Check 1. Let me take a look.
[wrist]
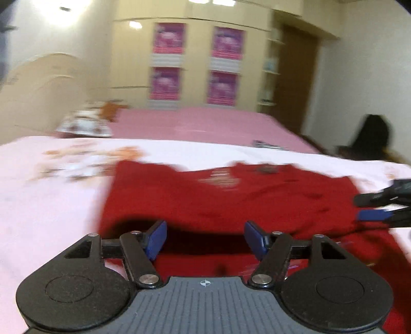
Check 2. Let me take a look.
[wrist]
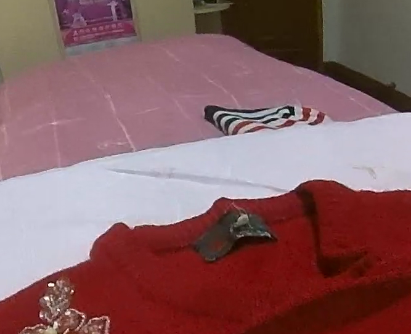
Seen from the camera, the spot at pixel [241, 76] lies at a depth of 132 cm.
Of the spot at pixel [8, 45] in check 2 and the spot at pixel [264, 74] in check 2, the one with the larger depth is the spot at pixel [8, 45] in check 2.
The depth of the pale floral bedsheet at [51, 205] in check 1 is 20 cm.
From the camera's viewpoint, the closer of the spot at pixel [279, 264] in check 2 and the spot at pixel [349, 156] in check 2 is the spot at pixel [279, 264] in check 2.
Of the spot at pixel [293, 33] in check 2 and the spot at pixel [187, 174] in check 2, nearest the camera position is the spot at pixel [187, 174] in check 2.
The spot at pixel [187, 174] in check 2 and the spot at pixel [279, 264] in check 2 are 10 cm apart.
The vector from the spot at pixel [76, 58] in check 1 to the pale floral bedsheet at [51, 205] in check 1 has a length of 166 cm.
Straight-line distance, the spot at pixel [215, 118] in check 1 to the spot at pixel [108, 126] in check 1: 87 cm.
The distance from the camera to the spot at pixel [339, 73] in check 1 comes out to 202 cm.
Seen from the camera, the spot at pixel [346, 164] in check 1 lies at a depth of 43 cm.
